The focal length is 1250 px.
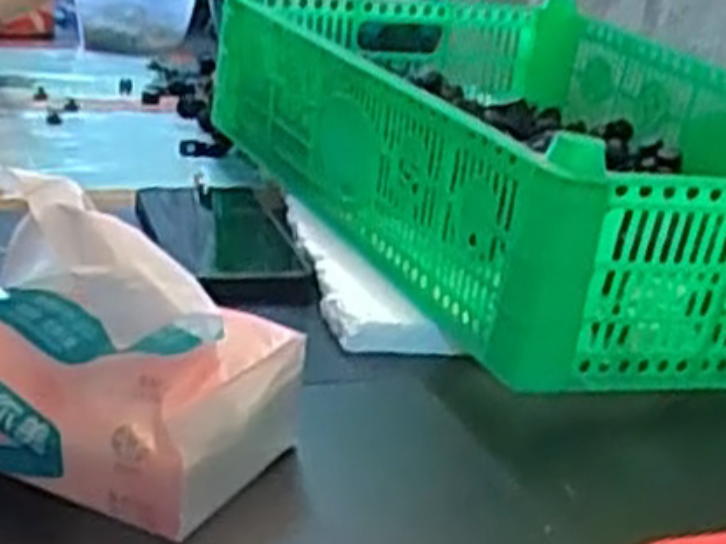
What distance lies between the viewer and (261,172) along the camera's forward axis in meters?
0.883

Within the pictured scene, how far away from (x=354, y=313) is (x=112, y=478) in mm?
205

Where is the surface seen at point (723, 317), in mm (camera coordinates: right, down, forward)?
(169, 22, 600)

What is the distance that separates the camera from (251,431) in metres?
0.472

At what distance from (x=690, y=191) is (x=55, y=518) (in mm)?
304

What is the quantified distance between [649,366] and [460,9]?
458mm

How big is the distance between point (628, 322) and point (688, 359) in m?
0.044

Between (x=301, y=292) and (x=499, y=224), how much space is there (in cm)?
13.6

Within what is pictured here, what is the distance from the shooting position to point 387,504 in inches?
18.89

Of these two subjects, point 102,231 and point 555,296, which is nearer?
point 102,231

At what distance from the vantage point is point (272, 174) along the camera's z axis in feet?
2.860

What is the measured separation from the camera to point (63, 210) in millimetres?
454

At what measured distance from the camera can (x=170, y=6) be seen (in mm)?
1351

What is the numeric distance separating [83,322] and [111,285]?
25 millimetres

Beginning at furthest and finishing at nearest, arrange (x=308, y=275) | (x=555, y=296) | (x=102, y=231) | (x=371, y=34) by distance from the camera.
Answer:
(x=371, y=34)
(x=308, y=275)
(x=555, y=296)
(x=102, y=231)

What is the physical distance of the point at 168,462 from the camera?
0.423 metres

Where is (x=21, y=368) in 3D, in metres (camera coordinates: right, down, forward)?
(-0.126, 0.035, 0.455)

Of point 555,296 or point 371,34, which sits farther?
point 371,34

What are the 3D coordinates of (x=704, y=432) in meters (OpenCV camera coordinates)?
(0.155, 0.074, 0.577)

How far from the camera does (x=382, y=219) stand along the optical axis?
71.5 cm

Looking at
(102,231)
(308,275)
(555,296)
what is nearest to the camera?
(102,231)

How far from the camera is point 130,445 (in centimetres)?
43.3
